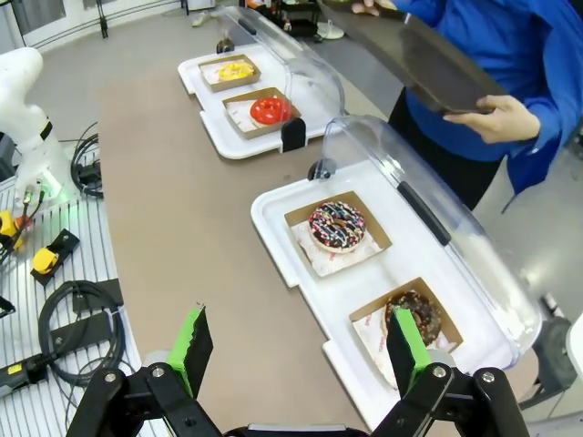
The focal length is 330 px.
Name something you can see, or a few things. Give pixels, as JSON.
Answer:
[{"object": "dark chocolate donut", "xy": [416, 313]}]

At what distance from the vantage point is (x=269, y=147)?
2.141 feet

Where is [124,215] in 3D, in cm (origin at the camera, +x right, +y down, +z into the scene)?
(-31.6, -2.0, 56.9)

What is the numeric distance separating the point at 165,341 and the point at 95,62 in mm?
3201

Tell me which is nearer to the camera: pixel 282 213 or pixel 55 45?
pixel 282 213

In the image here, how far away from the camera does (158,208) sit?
0.583 metres

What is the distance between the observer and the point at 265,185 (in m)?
0.626

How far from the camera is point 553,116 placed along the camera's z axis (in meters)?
0.396

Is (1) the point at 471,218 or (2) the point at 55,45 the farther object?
(2) the point at 55,45

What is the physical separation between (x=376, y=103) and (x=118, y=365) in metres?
2.406

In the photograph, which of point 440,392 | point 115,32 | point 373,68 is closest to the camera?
point 440,392

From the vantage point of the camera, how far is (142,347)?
1.442 ft

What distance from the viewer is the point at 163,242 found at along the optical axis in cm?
54.3

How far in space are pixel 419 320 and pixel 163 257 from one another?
423 mm

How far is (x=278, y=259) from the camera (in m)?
0.512

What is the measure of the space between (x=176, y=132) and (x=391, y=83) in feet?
7.818

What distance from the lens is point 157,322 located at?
46.4 centimetres

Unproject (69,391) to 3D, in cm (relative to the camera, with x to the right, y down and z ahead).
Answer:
(-44.0, 33.0, 49.1)
